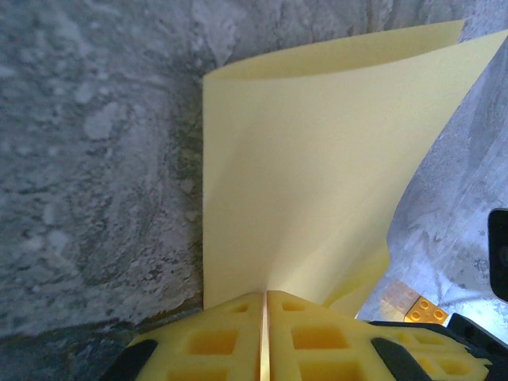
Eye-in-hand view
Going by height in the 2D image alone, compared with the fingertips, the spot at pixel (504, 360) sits lower.
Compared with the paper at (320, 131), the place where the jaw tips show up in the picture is lower.
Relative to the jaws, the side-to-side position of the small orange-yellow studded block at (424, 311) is 7 inches right.
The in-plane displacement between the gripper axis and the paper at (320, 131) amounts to 1 inch right and 2 inches up.
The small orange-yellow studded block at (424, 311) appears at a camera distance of 13 inches.
